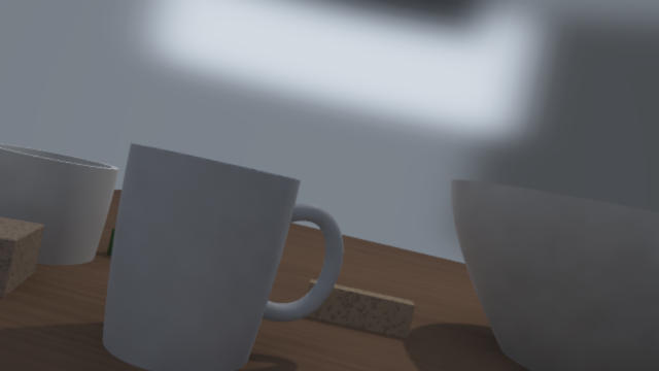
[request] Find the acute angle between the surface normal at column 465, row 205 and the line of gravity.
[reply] 73°
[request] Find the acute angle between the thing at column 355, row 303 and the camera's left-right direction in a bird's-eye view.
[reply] 0°
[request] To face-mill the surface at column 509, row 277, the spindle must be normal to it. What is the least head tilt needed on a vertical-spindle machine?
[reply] 60°
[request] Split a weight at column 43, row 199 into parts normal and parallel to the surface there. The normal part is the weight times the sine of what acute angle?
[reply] 2°
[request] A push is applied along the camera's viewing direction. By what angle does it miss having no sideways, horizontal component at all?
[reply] 90°
